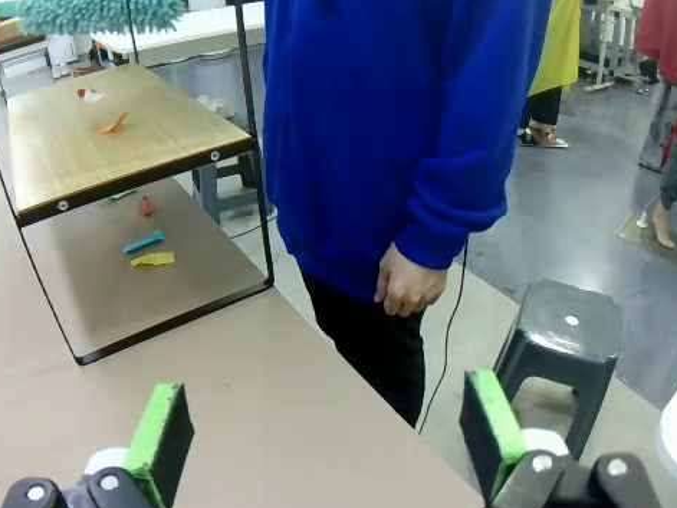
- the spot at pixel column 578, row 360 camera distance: 102 centimeters
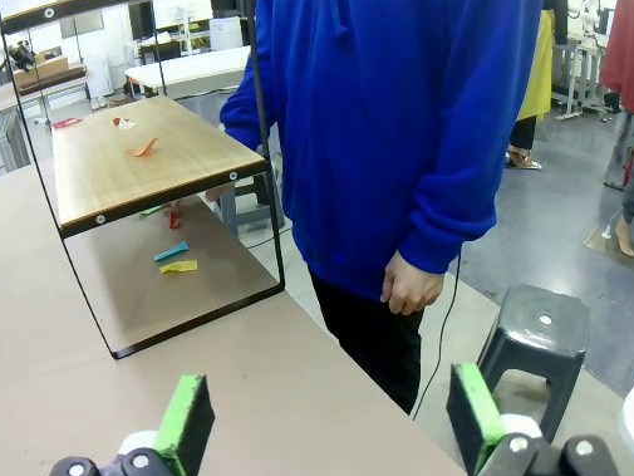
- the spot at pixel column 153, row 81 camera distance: 173 centimeters
